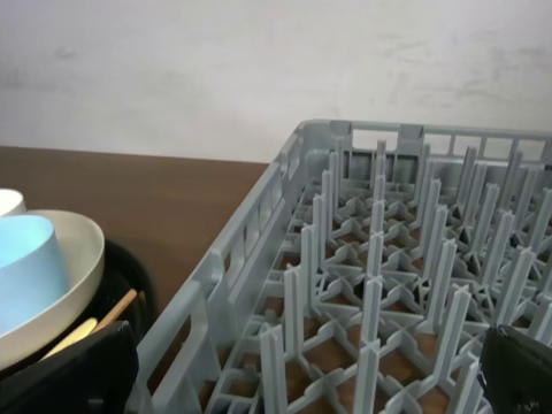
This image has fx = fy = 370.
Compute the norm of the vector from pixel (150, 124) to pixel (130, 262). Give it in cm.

35.5 cm

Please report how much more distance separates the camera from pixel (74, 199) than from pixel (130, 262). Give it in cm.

16.8 cm

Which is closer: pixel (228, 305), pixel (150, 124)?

pixel (228, 305)

